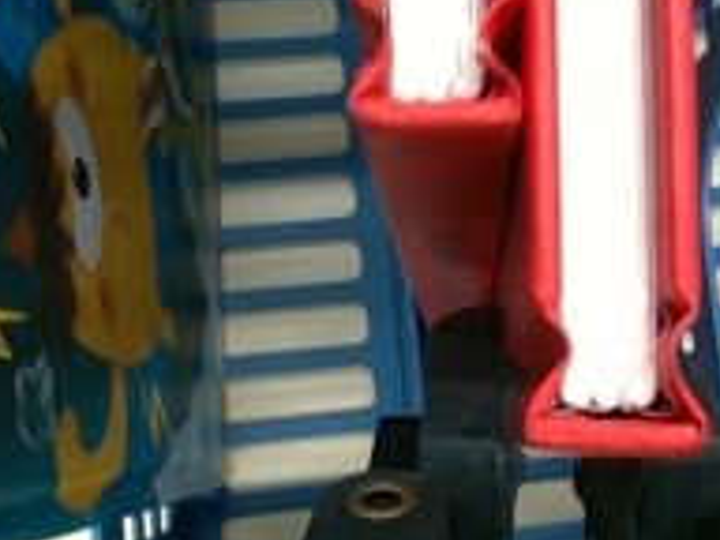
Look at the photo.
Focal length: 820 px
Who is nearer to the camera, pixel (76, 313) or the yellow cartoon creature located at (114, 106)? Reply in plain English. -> The nearer to the camera, of pixel (76, 313) and the yellow cartoon creature located at (114, 106), is pixel (76, 313).
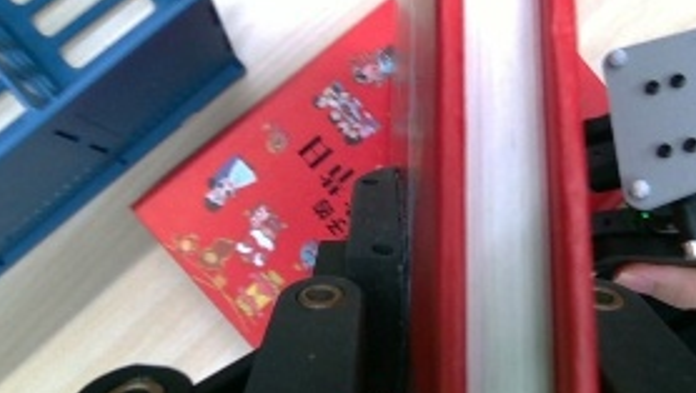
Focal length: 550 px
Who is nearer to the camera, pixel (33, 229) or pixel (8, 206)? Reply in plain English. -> The nearer to the camera, of pixel (33, 229) and pixel (8, 206), is pixel (8, 206).
